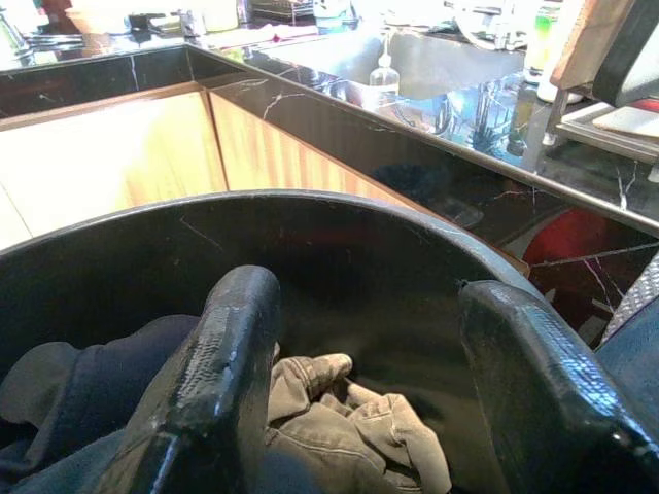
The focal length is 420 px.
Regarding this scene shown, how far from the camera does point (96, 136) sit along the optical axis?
1.053 metres

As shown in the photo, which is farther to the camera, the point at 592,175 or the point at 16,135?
the point at 16,135

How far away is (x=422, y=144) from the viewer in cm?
50.3

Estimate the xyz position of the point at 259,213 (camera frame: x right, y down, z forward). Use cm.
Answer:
(-4.6, -2.1, 26.5)

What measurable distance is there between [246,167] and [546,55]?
2.381 ft

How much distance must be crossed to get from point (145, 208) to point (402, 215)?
15.3cm

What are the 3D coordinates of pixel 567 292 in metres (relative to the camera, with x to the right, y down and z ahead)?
(0.229, 0.044, 0.406)

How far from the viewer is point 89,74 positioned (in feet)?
3.254

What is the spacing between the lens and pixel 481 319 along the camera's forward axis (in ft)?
0.296

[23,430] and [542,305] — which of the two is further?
[23,430]

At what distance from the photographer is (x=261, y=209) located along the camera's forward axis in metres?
0.263

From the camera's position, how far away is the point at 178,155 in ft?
3.905

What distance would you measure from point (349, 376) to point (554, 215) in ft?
0.807

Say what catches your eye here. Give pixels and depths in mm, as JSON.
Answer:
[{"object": "grey-green rag", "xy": [350, 421], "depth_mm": 262}]

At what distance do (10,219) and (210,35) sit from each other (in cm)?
69.9

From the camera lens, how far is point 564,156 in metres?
0.415

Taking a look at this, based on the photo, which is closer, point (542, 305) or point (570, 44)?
point (542, 305)

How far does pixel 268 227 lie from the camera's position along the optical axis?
270 mm
